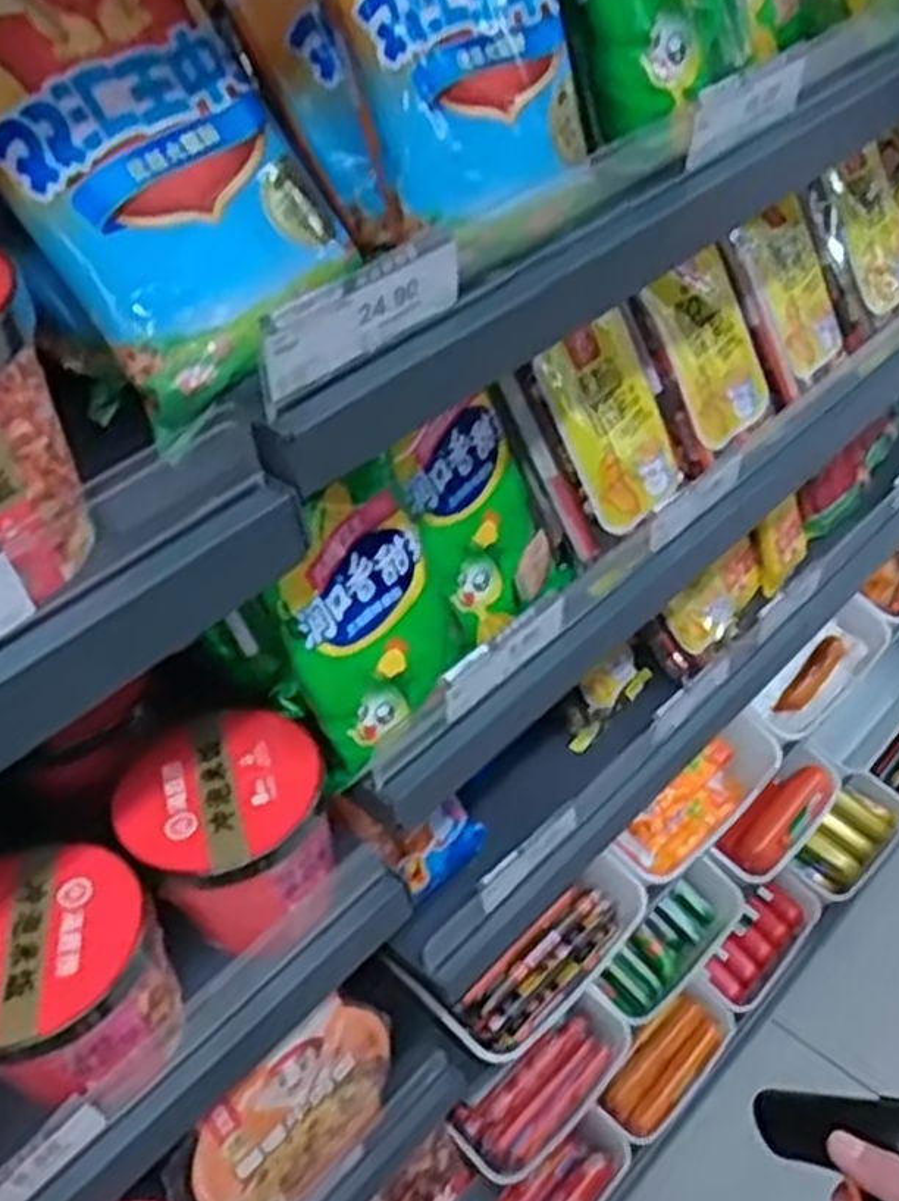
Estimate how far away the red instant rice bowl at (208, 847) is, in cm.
62.7
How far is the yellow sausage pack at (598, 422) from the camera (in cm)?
70.9
